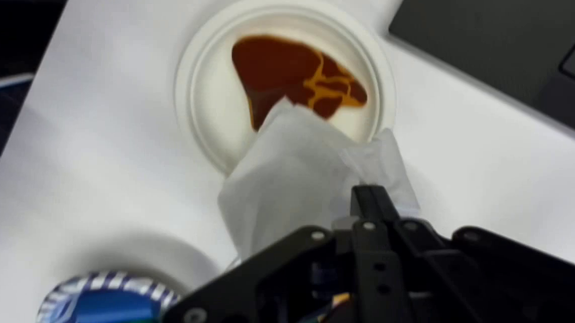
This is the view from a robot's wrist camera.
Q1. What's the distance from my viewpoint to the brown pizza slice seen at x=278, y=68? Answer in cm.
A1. 26.0 centimeters.

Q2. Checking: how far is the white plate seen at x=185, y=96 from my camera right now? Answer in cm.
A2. 27.0 centimeters.

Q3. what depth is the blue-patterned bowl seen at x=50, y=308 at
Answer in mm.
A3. 300 millimeters.

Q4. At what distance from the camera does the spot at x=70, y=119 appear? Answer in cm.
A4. 28.5 centimeters.

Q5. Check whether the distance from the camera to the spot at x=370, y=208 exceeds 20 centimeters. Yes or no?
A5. No.

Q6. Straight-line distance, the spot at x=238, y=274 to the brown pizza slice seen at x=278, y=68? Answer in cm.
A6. 18.6 centimeters.

